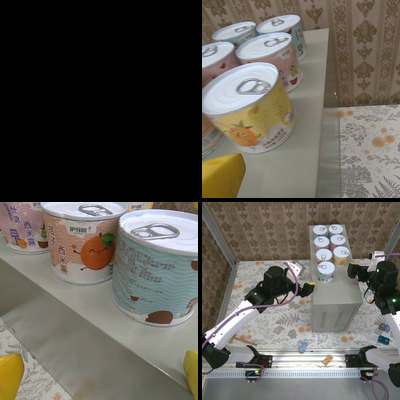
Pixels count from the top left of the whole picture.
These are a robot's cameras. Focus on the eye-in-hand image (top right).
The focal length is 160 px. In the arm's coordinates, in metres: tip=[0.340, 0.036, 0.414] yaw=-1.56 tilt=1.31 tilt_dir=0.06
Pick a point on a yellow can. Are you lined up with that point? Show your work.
Yellow can: at (249, 107)
Spot straight below the gripper: (334, 192)
Gap right in the picture ≈ -0.058 m
Gap up in the picture ≈ 0.044 m
Picture right, in the arm's axes = (cos(yaw), sin(yaw)) = (cos(-1.56), sin(-1.56)) = (0.011, -1.000)
Picture up, in the arm's axes = (-sin(yaw), cos(yaw)) = (1.000, 0.011)
Move = gap right * picture right + gap up * picture up = -0.058 * (0.011, -1.000) + 0.044 * (1.000, 0.011) = (0.043, 0.058) m
Target = tip + move = (0.340, 0.036) + (0.043, 0.058) = (0.383, 0.094) m
Distance to move = sqrt(0.043^2 + 0.058^2) = 0.072 m
Lined up (within 0.02 m)? 0.072 >= 0.02, so no
